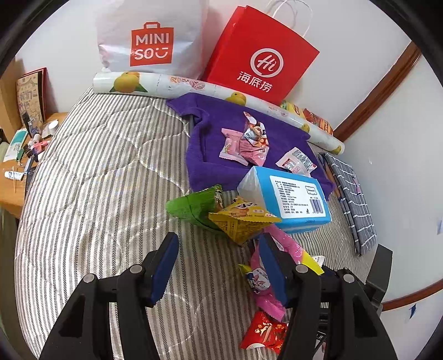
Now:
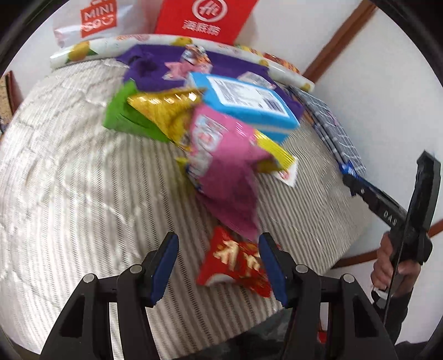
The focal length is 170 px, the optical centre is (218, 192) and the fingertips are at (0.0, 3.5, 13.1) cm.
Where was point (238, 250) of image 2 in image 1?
[271, 329]
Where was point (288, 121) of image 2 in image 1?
[324, 220]
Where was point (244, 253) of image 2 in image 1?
[274, 330]
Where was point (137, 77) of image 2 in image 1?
[201, 159]
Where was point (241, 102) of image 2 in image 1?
[294, 210]
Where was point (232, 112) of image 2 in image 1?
[287, 224]
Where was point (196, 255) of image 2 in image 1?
[240, 326]
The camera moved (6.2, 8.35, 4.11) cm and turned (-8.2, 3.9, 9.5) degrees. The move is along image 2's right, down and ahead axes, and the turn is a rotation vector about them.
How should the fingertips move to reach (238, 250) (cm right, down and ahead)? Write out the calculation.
In image 1: (271, 329)
Lens distortion: too large to triangulate
Depth by eye ≈ 13.6 cm
Right of the camera ≈ 1.7 cm
Down from the camera ≈ 4.9 cm
Offset = (right, down, depth) − fingertips = (1.7, 4.9, 13.6) − (0.0, 3.5, 13.1) = (1.7, 1.4, 0.5) cm
Between the fingers? maybe
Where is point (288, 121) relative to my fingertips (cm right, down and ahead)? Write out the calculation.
In image 1: (324, 220)
Lens distortion: too large to triangulate
Depth by eye ≈ 21.0 cm
Right of the camera ≈ 9.8 cm
Down from the camera ≈ -10.0 cm
Offset = (right, down, depth) − fingertips = (9.8, -10.0, 21.0) − (0.0, 3.5, 13.1) = (9.8, -13.5, 7.9) cm
Between the fingers? no
